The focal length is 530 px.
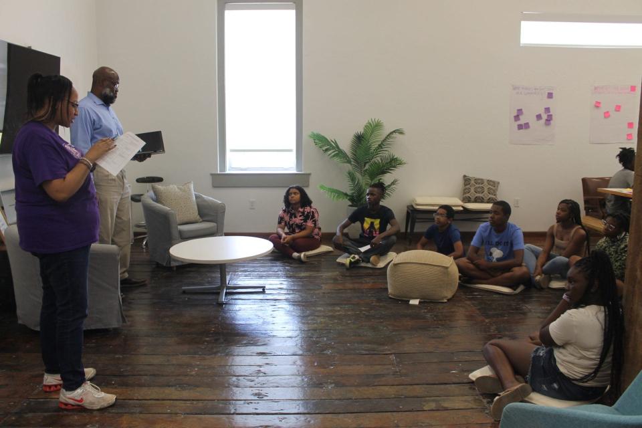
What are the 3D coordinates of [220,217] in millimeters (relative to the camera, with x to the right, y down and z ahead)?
(-1064, 39, 5641)

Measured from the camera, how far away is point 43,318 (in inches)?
100

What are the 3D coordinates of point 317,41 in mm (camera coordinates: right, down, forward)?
(-37, -2102, 6516)

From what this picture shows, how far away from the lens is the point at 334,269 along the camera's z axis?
17.3ft

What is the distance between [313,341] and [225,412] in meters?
0.99

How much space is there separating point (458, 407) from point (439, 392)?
0.17 metres

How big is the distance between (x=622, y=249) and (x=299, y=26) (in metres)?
4.46

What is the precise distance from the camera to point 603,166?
684 centimetres

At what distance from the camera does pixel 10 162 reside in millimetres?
4418

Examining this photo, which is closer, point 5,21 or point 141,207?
point 5,21

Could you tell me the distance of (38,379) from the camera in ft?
9.53

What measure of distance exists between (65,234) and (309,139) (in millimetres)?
4553

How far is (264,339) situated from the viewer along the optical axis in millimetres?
3512

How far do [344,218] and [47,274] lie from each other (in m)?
4.68

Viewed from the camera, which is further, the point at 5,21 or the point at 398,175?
the point at 398,175

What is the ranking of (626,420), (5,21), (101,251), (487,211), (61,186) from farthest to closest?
(487,211) → (5,21) → (101,251) → (61,186) → (626,420)

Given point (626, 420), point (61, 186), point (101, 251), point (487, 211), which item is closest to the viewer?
point (626, 420)

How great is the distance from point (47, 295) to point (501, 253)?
3.57m

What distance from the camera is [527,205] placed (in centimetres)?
689

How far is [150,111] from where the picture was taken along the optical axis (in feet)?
21.6

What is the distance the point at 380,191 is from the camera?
18.1 feet

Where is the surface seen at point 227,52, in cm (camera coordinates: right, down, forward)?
(-116, -201, 664)
